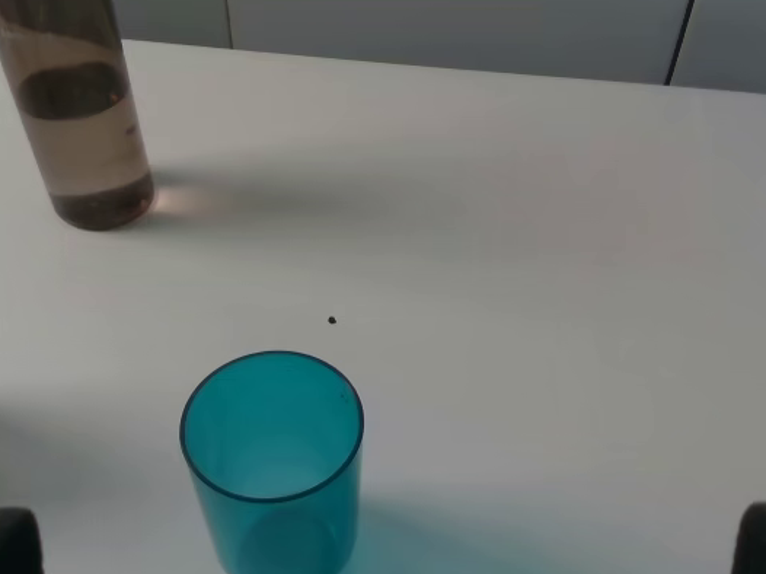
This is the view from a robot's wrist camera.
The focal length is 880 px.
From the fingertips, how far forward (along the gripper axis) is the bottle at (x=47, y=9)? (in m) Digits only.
0.370

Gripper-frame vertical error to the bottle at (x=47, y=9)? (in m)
0.038 up

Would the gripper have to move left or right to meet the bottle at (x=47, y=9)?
left

